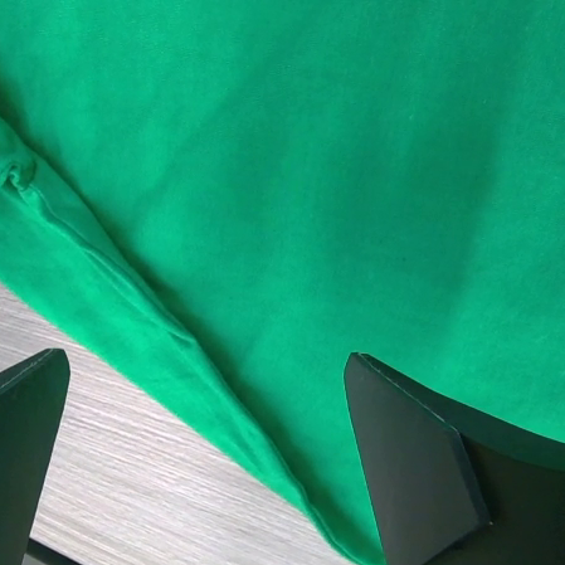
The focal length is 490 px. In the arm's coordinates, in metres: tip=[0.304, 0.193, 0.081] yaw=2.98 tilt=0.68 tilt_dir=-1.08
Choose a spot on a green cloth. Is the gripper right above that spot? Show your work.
Green cloth: at (242, 194)
Going straight down, the gripper lands at: (274, 297)
Gap right in the image: about -0.015 m
Gap up in the image: about 0.041 m
Image right, in the arm's axes = (cos(yaw), sin(yaw)) = (cos(2.98), sin(2.98)) = (-0.987, 0.161)
Image up, in the arm's axes = (-sin(yaw), cos(yaw)) = (-0.161, -0.987)
Move = gap right * image right + gap up * image up = -0.015 * (-0.987, 0.161) + 0.041 * (-0.161, -0.987) = (0.008, -0.043) m
Goal = tip + move = (0.304, 0.193) + (0.008, -0.043) = (0.312, 0.150) m
Distance to move = sqrt(0.008^2 + (-0.043)^2) = 0.044 m
Lined up (within 0.02 m)? 0.044 >= 0.02, so no
